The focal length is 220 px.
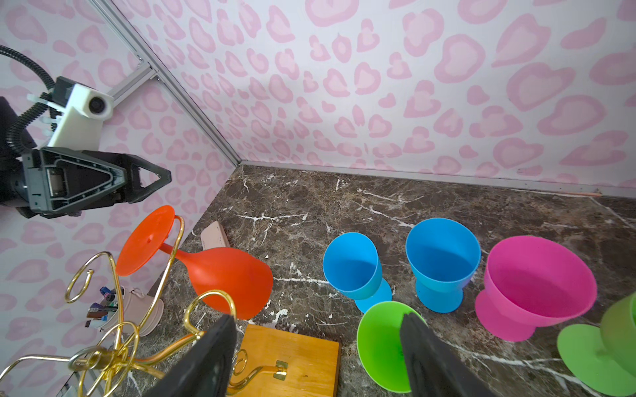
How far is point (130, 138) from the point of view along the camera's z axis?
0.669 m

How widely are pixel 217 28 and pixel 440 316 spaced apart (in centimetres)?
72.2

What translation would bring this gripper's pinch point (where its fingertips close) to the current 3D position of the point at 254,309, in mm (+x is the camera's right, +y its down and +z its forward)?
(-82, 88, 206)

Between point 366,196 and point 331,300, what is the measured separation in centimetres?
25.3

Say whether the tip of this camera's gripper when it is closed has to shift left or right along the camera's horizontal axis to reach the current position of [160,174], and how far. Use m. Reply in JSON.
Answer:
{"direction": "left", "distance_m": 0.215}

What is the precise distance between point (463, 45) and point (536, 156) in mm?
253

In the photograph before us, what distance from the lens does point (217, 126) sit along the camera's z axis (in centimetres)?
83.5

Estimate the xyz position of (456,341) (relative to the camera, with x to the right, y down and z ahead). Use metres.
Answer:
(0.225, 0.213, 0.355)

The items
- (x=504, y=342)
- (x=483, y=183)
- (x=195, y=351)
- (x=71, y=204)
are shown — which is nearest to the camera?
(x=195, y=351)

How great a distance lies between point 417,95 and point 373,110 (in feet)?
0.320

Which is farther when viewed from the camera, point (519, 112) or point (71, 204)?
point (519, 112)

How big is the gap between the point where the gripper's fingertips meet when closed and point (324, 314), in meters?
0.400

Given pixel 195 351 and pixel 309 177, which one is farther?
pixel 309 177

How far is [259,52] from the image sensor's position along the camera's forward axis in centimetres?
51.2

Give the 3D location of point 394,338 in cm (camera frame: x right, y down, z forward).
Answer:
(9.9, 16.4, 27.9)

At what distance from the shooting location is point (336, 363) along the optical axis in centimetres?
38.4

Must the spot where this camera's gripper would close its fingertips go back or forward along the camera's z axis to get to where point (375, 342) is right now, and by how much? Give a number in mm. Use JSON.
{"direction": "forward", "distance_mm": 177}

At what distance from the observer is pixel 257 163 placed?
0.865 meters

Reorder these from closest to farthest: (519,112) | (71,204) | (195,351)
1. (195,351)
2. (71,204)
3. (519,112)

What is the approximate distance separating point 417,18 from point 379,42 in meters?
0.066

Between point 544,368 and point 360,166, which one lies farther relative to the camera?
point 360,166

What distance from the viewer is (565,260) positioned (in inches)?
9.35

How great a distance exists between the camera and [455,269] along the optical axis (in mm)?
329

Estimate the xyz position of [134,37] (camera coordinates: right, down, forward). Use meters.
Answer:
(-0.508, -0.425, 0.621)

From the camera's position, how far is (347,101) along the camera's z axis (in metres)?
0.511

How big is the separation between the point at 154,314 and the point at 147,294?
0.135 m

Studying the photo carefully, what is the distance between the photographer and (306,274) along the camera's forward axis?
0.523 m
